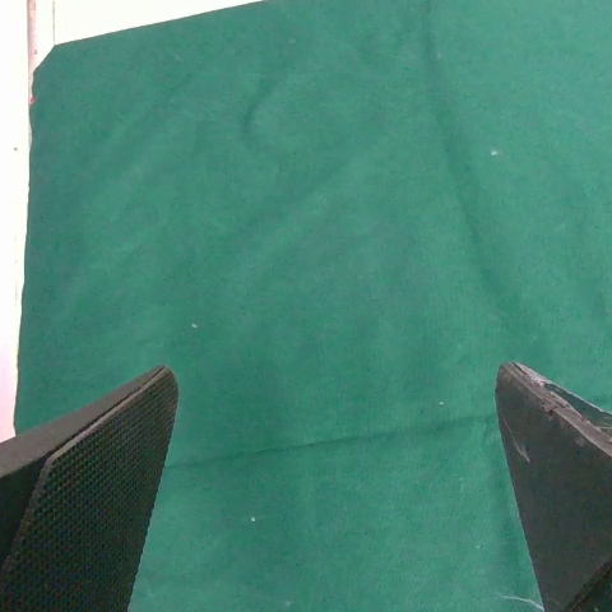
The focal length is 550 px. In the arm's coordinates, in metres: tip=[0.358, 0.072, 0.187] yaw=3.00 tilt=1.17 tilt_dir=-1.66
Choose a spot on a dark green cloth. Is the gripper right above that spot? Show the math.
Dark green cloth: pixel (380, 196)
Going straight down, the gripper lands at: (369, 427)
Error right in the image ~ 0.009 m
Error up in the image ~ 0.138 m
Image right, in the arm's axes = (cos(yaw), sin(yaw)) = (cos(3.00), sin(3.00)) = (-0.990, 0.141)
Image up, in the arm's axes = (-sin(yaw), cos(yaw)) = (-0.141, -0.990)
Move = error right * image right + error up * image up = 0.009 * (-0.990, 0.141) + 0.138 * (-0.141, -0.990) = (-0.028, -0.135) m
Goal = tip + move = (0.358, 0.072) + (-0.028, -0.135) = (0.330, -0.063) m
Distance to move = sqrt((-0.028)**2 + (-0.135)**2) = 0.138 m
Lined up (within 0.02 m)? 0.138 >= 0.02, so no
